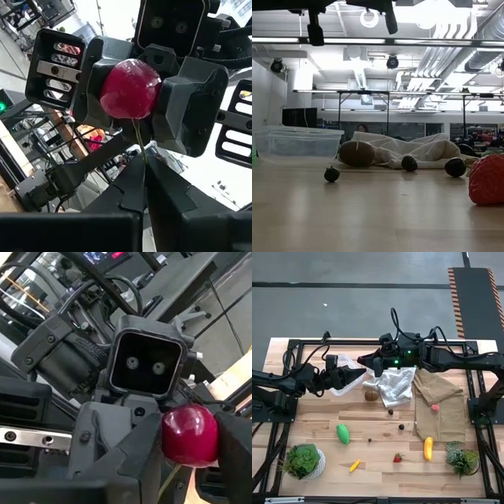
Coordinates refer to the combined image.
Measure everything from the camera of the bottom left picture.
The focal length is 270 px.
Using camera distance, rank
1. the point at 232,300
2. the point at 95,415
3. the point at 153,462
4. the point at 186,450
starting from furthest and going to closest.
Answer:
the point at 232,300 > the point at 95,415 > the point at 186,450 > the point at 153,462

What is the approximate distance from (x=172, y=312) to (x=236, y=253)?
2.93 m

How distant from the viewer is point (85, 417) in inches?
5.85

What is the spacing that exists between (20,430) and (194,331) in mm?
2961

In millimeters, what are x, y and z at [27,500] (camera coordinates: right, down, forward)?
(-13, 16, 37)

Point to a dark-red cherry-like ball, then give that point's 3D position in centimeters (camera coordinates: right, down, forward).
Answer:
(188, 434), at (2.3, 2.0, 9.6)

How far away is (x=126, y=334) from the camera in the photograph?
0.554ft

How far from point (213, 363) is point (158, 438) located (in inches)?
91.52

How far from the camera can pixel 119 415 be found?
149mm

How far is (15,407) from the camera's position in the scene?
16.8cm

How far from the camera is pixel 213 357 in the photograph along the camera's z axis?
92.07 inches

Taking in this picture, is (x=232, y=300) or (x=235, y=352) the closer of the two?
(x=235, y=352)

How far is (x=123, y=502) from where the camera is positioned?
4.6 cm

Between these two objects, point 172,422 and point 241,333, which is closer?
point 172,422

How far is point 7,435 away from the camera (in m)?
0.16

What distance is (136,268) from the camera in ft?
4.71

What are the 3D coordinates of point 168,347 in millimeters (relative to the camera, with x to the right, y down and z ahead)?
(28, -20, 172)

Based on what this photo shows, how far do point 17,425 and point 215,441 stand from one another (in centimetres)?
12.0
